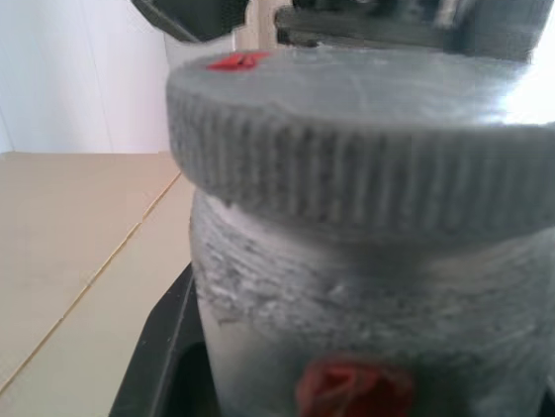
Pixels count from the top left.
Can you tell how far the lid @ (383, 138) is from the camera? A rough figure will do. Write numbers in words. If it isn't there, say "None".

forty-seven millimetres

